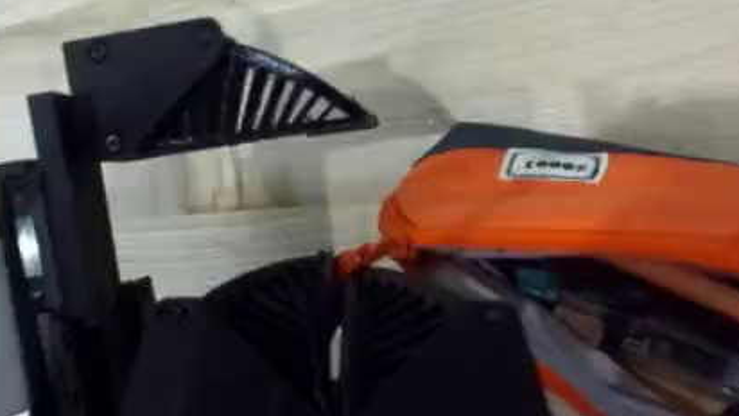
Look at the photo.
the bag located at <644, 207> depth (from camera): 21.5 centimetres
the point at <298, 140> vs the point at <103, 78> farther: the point at <298, 140>
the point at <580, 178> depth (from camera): 22.7 centimetres
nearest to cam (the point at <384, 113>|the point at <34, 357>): the point at <34, 357>
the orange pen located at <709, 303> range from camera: 22.0 centimetres
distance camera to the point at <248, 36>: 36.0 centimetres
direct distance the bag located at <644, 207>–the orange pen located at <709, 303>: 3.9 centimetres
